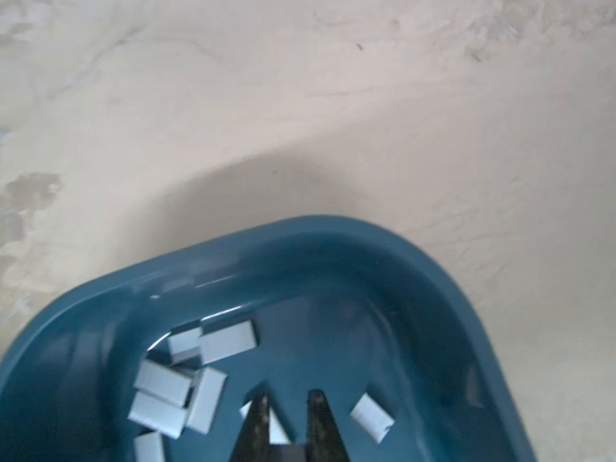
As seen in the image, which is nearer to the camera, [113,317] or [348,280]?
[113,317]

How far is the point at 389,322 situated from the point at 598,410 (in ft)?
0.31

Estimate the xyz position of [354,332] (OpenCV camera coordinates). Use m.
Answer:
(0.022, 0.045, 0.156)

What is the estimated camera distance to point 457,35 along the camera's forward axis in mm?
192

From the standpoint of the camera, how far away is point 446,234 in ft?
0.55

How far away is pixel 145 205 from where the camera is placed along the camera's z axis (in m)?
0.18

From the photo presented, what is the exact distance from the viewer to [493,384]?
0.09m

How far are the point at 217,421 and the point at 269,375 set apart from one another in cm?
3.2

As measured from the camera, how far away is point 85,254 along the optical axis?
177mm

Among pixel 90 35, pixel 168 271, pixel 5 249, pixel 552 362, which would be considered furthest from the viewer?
pixel 90 35

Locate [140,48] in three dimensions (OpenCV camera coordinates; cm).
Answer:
(-10.9, -11.1, 20.3)

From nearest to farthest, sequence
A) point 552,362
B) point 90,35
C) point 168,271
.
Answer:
1. point 168,271
2. point 552,362
3. point 90,35

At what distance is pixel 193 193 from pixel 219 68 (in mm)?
76

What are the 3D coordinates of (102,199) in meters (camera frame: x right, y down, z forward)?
(-0.121, -0.018, 0.183)

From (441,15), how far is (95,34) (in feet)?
0.72

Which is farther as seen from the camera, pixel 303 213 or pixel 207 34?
pixel 207 34

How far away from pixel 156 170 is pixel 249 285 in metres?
0.09

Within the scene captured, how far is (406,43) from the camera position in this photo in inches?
7.57

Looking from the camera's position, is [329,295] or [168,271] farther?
[329,295]

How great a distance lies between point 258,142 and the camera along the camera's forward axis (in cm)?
18.5

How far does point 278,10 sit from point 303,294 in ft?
0.54

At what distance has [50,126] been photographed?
196 mm

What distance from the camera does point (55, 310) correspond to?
10.2 centimetres
